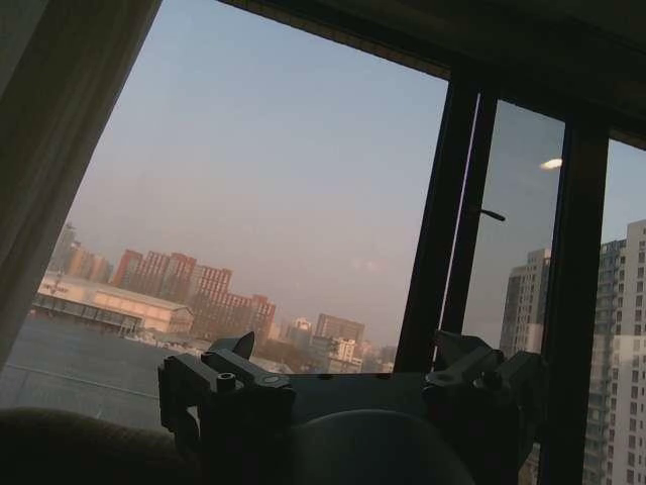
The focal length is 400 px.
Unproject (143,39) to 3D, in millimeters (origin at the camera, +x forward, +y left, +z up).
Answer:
(1234, 557, 652)

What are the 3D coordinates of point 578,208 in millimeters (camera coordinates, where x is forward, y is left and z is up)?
(1441, -936, 146)

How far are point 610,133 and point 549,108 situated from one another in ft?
0.846

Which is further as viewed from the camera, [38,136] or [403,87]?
[403,87]

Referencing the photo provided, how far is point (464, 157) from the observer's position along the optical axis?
1.417 m

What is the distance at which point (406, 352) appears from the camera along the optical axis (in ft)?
4.139

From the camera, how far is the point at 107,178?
1185 mm

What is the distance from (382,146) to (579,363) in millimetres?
997

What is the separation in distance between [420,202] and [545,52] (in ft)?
2.294

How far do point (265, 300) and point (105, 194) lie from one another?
57.0cm

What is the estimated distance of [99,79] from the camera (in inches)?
44.49

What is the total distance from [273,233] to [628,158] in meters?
1.412

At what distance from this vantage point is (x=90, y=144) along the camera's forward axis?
111.0 centimetres

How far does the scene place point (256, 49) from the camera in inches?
53.22

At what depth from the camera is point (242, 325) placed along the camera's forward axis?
46.73 inches

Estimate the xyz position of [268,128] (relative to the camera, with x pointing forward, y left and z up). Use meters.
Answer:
(1.310, 0.176, 0.394)

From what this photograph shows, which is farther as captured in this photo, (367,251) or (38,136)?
(367,251)

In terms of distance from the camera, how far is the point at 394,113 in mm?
1411

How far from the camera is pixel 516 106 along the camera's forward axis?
59.18 inches

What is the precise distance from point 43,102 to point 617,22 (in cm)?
168.4
